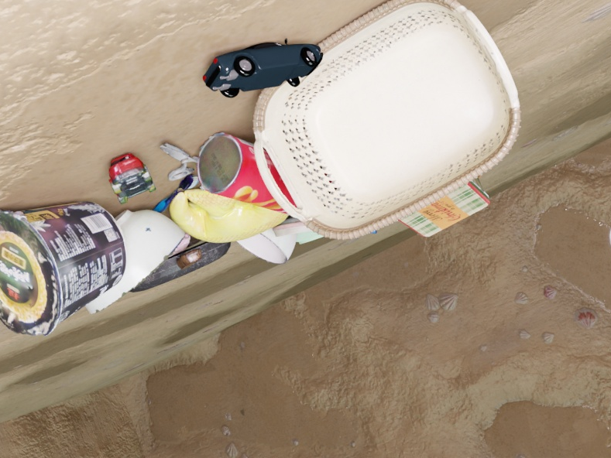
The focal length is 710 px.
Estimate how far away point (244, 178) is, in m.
0.826
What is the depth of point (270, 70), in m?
0.610
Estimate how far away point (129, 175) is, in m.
0.733
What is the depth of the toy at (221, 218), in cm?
97.7
